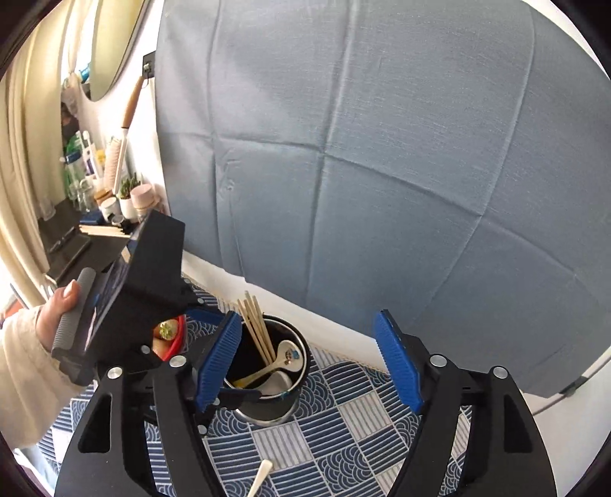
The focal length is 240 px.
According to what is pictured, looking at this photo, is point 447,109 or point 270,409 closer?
point 447,109

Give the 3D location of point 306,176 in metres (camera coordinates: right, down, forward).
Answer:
(0.002, -0.102, 0.296)

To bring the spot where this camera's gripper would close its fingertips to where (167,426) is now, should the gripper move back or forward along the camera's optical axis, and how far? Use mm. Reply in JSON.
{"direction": "back", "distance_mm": 86}

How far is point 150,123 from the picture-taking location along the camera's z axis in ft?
1.211

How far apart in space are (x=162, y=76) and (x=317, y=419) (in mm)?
671

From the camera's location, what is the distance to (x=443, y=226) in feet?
0.819

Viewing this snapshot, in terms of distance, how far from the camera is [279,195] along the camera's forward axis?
1.095ft

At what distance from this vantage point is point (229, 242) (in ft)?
1.490

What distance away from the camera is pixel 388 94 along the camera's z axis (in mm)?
198

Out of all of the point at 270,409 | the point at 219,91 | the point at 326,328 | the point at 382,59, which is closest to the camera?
the point at 382,59

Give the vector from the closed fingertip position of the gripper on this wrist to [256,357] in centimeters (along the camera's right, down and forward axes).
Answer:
(-6.3, 9.5, 14.7)

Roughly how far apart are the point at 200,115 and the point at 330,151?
0.760ft

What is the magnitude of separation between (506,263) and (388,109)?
24.6 cm

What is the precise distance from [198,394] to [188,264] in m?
0.562

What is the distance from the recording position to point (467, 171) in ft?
0.662

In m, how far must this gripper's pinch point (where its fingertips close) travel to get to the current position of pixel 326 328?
0.341

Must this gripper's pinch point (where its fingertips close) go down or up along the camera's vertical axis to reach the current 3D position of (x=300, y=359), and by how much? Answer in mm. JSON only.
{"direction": "down", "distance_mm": 81}

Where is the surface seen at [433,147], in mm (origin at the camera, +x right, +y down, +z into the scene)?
(140, -116, 209)

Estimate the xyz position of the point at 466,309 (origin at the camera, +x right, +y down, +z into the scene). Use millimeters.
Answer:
(249, 84, 293)

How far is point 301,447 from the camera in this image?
0.893ft

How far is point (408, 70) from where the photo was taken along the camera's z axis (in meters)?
0.172

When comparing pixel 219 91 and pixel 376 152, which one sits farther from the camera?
pixel 219 91

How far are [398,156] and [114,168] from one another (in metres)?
0.496

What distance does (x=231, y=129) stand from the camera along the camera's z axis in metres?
0.302

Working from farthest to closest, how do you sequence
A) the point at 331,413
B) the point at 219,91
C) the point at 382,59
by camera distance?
1. the point at 331,413
2. the point at 219,91
3. the point at 382,59

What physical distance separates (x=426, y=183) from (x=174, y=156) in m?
0.447

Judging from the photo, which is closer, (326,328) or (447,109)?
(447,109)
